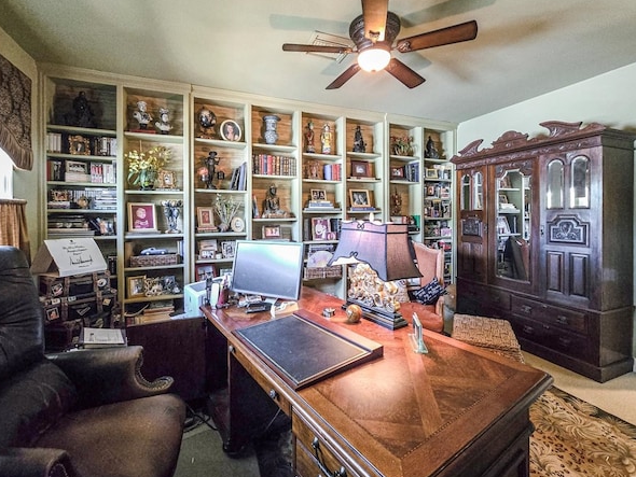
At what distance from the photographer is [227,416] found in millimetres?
1828

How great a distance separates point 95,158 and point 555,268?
4.22 m

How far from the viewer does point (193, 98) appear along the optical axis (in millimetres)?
3046

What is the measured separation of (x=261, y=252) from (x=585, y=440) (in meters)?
2.26

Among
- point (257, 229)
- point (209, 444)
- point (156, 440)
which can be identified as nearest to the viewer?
point (156, 440)

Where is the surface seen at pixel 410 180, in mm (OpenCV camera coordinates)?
(1231, -778, 4129)

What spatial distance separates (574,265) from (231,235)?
10.5 ft

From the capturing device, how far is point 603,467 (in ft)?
5.49

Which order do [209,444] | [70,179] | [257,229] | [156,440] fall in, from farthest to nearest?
[257,229], [70,179], [209,444], [156,440]

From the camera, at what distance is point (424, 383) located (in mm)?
1019

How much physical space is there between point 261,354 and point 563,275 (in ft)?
9.17

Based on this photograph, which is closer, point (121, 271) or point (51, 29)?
point (51, 29)

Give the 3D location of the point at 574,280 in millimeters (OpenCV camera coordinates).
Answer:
(2173, 357, 2637)

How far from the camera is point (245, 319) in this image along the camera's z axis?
5.59 feet

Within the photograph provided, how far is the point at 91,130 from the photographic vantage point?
8.88 feet

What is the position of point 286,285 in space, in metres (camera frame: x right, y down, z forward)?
(-0.19, 0.28, 1.81)

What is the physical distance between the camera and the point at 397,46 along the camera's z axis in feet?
6.11

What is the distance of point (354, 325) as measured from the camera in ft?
5.12

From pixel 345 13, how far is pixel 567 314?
2.97m

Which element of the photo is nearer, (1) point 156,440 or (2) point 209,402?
(1) point 156,440

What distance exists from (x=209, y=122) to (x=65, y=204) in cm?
149

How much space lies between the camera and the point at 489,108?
12.0 ft

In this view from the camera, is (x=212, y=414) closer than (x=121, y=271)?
Yes
